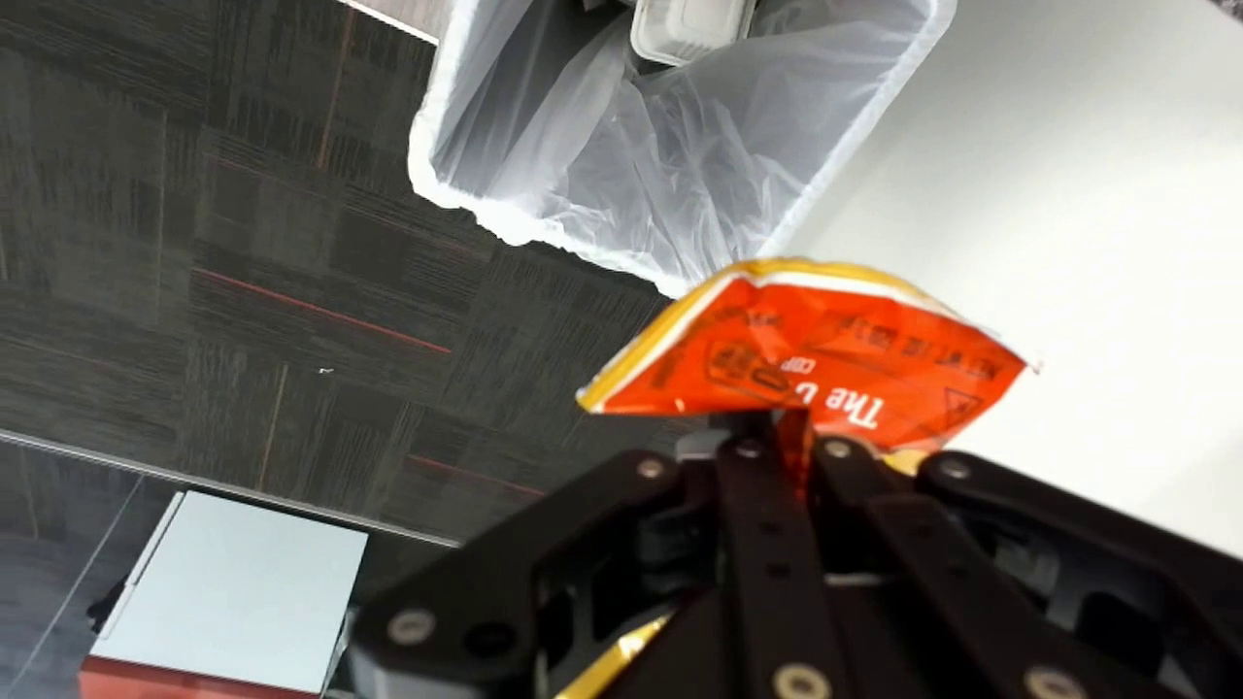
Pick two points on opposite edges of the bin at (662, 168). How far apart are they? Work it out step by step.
Actual size ~ 41.0 cm
Edge pixels: (410, 148), (856, 148)
Size in pixels = 856 - 410 = 446 px
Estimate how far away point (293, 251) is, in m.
1.614
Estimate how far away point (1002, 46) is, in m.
0.830
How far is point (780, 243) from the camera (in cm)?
72.2
